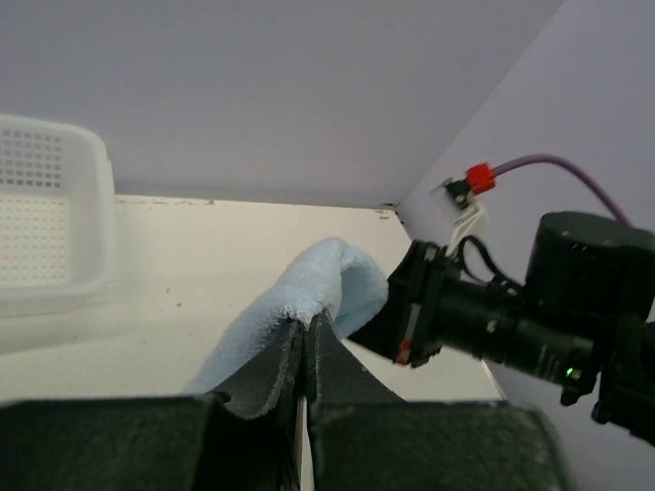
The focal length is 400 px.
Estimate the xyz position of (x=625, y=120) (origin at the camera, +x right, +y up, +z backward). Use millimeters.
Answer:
(461, 203, -623)

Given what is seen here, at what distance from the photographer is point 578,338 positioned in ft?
0.862

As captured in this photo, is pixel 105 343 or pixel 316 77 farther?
pixel 316 77

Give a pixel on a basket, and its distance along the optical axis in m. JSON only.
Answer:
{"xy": [46, 229], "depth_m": 0.529}

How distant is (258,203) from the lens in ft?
2.483

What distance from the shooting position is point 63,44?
1.469 feet

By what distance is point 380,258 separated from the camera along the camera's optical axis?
0.825 metres

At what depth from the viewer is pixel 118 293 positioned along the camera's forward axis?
523 mm

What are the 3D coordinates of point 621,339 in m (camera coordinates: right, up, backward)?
(0.175, -0.055, -0.240)

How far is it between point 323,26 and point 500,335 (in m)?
0.475

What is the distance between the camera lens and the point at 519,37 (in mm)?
709

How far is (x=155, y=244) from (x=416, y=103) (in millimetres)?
520

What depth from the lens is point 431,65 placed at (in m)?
0.684

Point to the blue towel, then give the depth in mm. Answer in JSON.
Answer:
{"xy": [306, 297], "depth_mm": 141}

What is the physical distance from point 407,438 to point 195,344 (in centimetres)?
54.4

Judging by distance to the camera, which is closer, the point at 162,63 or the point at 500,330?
the point at 500,330

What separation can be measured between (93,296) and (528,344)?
0.498 m

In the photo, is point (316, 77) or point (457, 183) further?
point (316, 77)

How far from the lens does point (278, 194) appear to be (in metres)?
0.794
